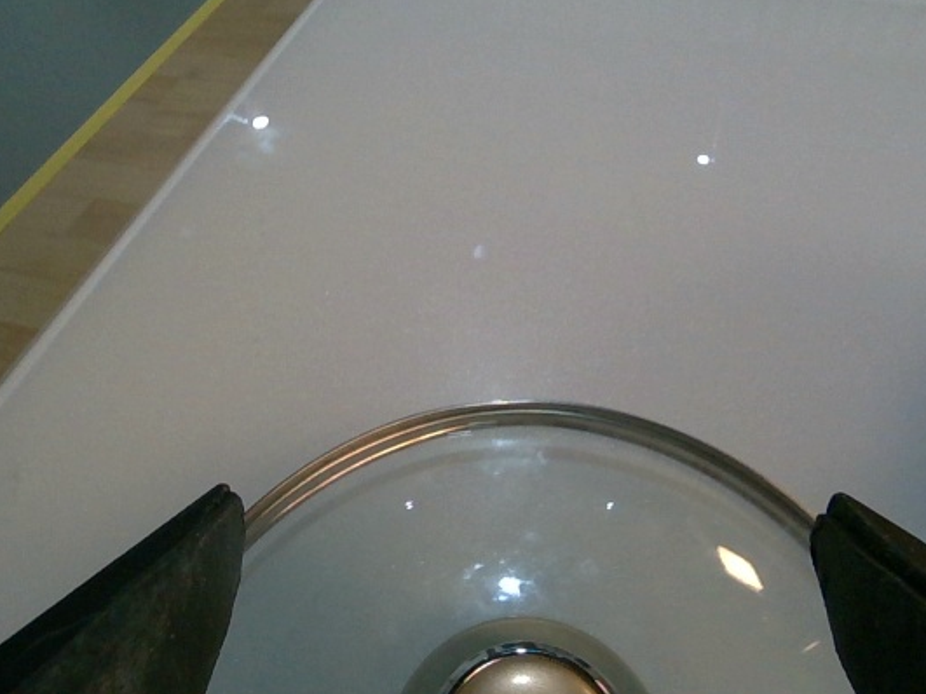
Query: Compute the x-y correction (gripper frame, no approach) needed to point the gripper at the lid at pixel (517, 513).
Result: right 1.0 cm, down 9.6 cm
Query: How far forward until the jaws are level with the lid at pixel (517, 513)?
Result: 10.7 cm
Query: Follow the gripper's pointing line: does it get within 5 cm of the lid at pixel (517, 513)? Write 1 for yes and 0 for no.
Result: 0
